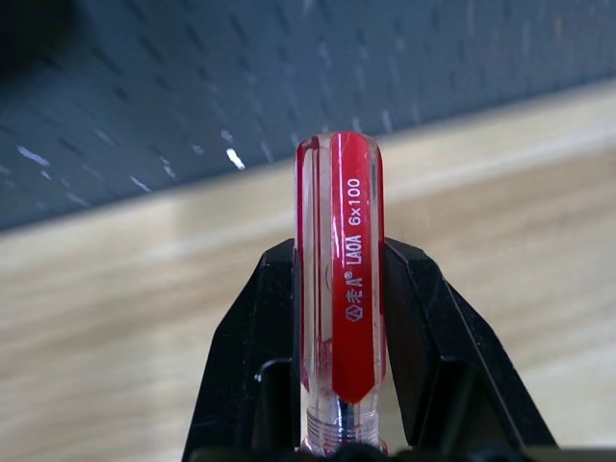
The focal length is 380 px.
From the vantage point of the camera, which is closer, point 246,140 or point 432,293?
point 432,293

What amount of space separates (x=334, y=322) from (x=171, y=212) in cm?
23.4

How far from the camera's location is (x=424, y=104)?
0.898 ft

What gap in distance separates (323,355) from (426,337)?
3.2 cm

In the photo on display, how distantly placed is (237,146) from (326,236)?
0.19 meters

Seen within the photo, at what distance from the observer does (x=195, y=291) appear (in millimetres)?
254

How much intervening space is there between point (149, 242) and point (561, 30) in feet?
1.06

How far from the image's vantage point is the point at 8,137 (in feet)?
0.74

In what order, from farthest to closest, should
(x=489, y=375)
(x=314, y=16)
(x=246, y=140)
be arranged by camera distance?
(x=246, y=140)
(x=314, y=16)
(x=489, y=375)

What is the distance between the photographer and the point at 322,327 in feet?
0.30

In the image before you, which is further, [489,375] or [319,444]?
[319,444]

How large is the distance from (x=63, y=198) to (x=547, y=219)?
337 millimetres

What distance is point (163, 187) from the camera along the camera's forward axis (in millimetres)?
280

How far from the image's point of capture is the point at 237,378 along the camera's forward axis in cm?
6.1

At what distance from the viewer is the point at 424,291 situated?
0.08 m

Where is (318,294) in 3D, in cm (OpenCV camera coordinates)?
(0.2, 1.5, 9.3)

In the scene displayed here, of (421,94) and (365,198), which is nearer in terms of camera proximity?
(365,198)

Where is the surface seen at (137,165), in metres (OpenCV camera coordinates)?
(-0.118, -0.047, 0.262)

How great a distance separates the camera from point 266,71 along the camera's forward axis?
0.23m

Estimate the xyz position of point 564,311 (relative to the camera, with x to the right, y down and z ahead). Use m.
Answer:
(0.152, 0.047, 0.222)

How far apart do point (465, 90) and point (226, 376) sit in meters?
0.28

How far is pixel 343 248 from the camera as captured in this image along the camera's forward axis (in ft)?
0.30

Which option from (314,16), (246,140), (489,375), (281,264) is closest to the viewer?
(489,375)
